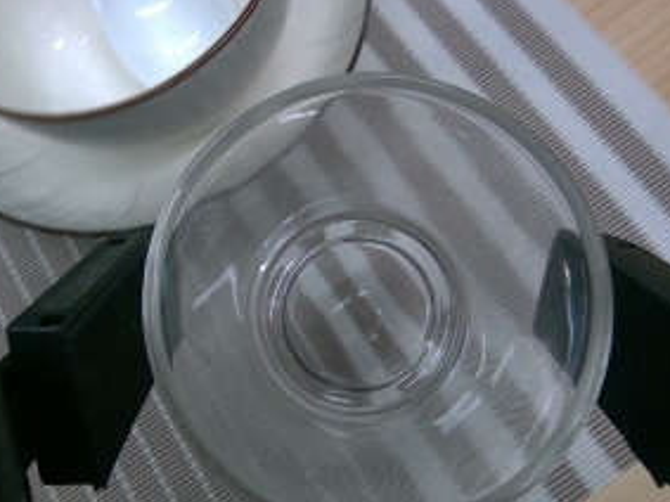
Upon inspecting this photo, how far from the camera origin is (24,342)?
6.5 cm

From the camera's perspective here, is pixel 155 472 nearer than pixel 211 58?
No

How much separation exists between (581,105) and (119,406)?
186 millimetres

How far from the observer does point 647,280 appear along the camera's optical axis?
0.08 metres

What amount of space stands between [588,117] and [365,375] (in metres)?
0.13

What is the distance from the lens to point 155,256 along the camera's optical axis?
3.34 inches

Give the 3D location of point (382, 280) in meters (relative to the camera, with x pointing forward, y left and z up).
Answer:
(0.162, -0.015, -0.009)

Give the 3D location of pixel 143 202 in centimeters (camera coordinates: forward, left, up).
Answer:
(18.7, 7.1, 1.8)

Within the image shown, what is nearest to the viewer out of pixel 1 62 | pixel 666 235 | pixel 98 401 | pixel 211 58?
pixel 98 401

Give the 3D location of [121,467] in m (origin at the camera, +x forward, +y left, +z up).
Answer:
(0.185, 0.078, -0.079)

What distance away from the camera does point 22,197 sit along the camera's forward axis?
18.1 cm

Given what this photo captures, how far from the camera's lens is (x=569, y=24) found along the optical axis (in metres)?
0.20

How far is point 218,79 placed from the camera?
0.457ft

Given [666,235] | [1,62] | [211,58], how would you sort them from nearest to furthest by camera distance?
[211,58] < [1,62] < [666,235]

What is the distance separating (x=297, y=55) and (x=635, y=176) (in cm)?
13.2

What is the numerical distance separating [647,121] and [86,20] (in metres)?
0.20

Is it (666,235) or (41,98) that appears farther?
(666,235)

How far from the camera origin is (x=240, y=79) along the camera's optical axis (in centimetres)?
14.9

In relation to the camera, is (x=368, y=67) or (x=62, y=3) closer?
(x=62, y=3)

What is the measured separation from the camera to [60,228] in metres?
0.17

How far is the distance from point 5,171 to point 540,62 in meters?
0.21

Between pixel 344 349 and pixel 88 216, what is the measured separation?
100 millimetres

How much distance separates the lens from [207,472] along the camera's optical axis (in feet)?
0.60
